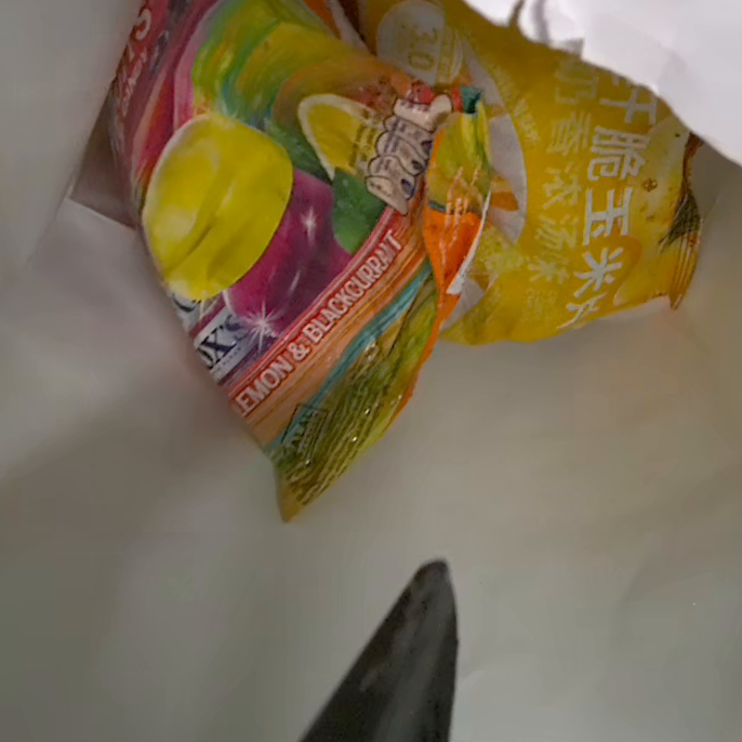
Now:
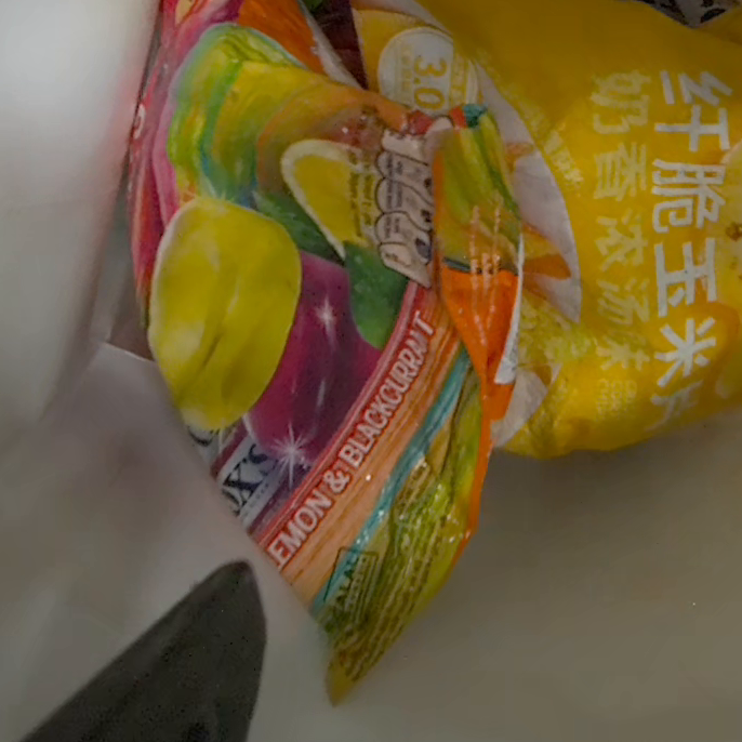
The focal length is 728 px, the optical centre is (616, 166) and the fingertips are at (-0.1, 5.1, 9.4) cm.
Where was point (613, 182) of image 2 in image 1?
[562, 141]
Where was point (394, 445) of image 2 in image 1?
[350, 328]
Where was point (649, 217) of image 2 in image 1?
[585, 169]
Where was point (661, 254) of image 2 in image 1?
[590, 198]
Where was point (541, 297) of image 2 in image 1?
[491, 223]
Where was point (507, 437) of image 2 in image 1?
[446, 329]
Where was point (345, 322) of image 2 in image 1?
[325, 229]
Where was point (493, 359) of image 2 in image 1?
[449, 275]
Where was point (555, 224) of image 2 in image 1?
[512, 170]
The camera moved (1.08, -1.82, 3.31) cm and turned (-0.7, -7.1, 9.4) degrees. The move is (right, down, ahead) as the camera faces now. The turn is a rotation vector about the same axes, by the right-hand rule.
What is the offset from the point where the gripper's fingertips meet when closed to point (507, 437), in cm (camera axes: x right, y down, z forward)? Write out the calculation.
Same point in image 1: (446, 329)
Lens distortion: small
Corrected for the turn = (446, 329) rotated by (0.7, 7.1, -9.4) degrees = (566, 335)
Parallax in y = 335 - 437 = -102 px
Pixels from centre = 335 - 166 = 169 px
Depth = (focal length · move down - pixels from centre · move ahead) / parallax = (728 · (-1.82) - 169 · 3.31) / (-102) = (-1324.96 - 559.39) / (-102) = -1884.35 / (-102) = 18.5 cm
Right of the camera ≈ -2.7 cm
Down from the camera ≈ 6.4 cm
From the fingertips = (right, down, depth) - fingertips = (-2.7, 6.4, 18.5) - (-0.1, 5.1, 9.4) = (-2.6, 1.3, 9.1) cm
Would closing now pinch that exact spot? no
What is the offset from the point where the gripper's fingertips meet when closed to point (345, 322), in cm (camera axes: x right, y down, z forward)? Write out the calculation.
Same point in image 1: (325, 229)
Lens distortion: small, but non-square pixels can throw off triangulation
Estimated depth ≈ 13.9 cm
Right of the camera ≈ -5.2 cm
Down from the camera ≈ 2.8 cm
From the fingertips = (right, down, depth) - fingertips = (-5.2, 2.8, 13.9) - (-0.1, 5.1, 9.4) = (-5.1, -2.3, 4.5) cm
Would closing now pinch that exact spot? no
